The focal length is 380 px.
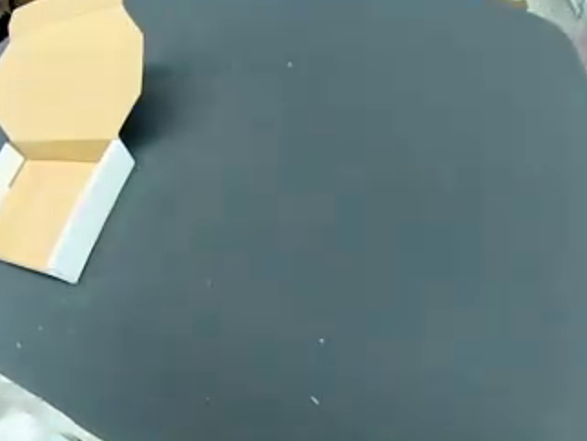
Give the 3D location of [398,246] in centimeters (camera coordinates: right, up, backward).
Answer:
(8.4, -1.8, -30.0)

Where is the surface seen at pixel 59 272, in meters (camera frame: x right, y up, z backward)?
(-0.208, -0.039, -0.295)

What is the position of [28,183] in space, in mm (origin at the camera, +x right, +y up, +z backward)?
(-325, 65, -399)

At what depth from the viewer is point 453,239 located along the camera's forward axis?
0.30 metres

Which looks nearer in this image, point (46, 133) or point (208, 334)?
point (208, 334)

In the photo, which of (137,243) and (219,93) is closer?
(137,243)

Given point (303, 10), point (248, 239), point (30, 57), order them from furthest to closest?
point (303, 10) → point (30, 57) → point (248, 239)

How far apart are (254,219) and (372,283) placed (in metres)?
0.11

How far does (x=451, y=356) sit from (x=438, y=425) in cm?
5.1

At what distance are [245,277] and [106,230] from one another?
0.15 m

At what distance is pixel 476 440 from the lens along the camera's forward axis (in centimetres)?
22.2

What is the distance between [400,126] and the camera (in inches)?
14.17

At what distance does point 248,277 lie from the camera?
0.986 feet

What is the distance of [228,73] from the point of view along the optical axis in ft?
1.41

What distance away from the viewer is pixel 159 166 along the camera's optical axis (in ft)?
1.22

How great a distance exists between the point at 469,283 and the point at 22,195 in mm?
490

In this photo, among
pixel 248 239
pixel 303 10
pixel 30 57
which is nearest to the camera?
pixel 248 239

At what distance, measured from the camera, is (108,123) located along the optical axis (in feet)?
1.13

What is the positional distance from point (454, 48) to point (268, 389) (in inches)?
17.38

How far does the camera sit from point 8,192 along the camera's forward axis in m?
0.40

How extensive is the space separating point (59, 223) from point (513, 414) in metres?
0.46

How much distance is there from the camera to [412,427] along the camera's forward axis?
0.23 metres

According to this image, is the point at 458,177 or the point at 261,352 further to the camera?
the point at 458,177
